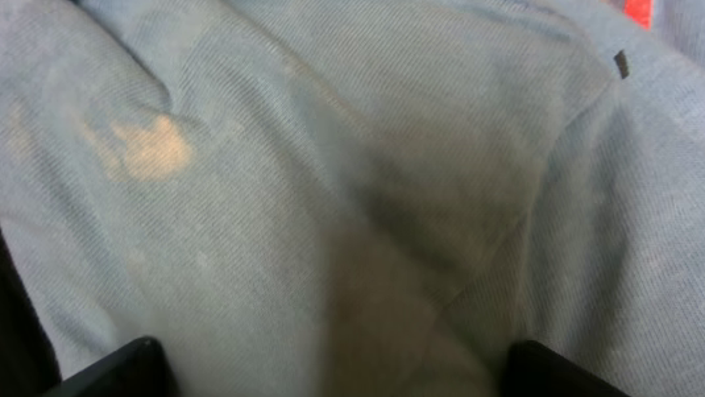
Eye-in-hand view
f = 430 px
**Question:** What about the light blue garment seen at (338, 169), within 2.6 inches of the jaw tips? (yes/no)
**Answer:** yes

